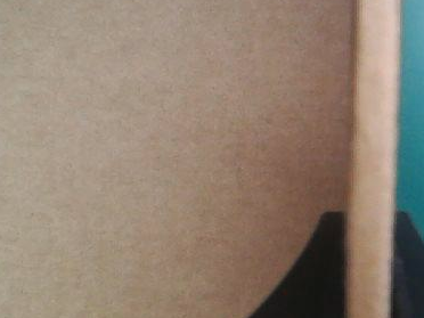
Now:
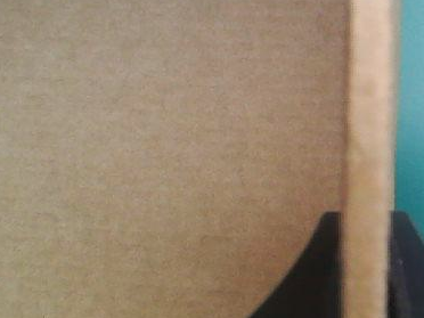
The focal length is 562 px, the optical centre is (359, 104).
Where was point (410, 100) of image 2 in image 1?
out of view
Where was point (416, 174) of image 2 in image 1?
out of view
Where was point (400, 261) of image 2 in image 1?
on the gripper
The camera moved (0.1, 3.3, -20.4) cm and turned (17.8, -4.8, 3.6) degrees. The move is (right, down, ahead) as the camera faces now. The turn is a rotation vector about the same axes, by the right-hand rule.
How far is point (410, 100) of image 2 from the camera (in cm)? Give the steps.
In image 1: out of view, so can't triangulate
Depth by eye ≈ 36.1 cm
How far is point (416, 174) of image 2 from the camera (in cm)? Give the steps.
In image 1: out of view, so can't triangulate
Depth by eye ≈ 34.8 cm
